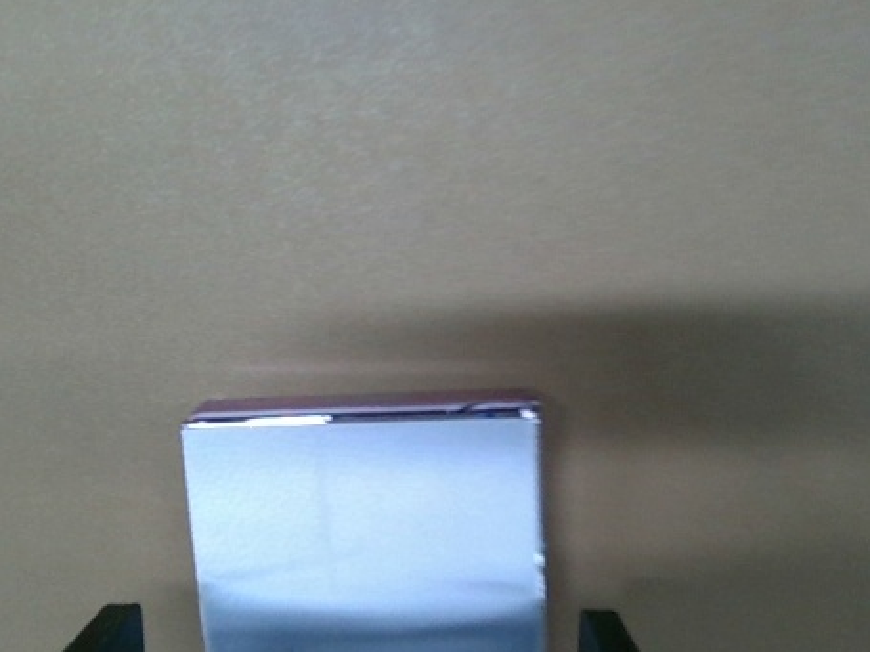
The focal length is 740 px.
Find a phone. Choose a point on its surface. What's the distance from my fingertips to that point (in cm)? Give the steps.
Where the fingertips would meet: at (369, 628), depth ~ 16.4 cm
Phone: at (368, 545), depth ~ 14.8 cm
Ahead = object depth - fingertip depth = 14.8 - 16.4 = -1.6 cm
Right of the fingertips ~ 0.1 cm
Down from the fingertips ~ -2.2 cm
Total distance = sqrt(ahead**2 + right**2 + down**2) = sqrt((-1.6)**2 + 0.1**2 + (-2.2)**2) = 2.7 cm
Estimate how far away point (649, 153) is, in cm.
14.8
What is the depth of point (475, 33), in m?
0.15
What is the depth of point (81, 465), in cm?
17.6
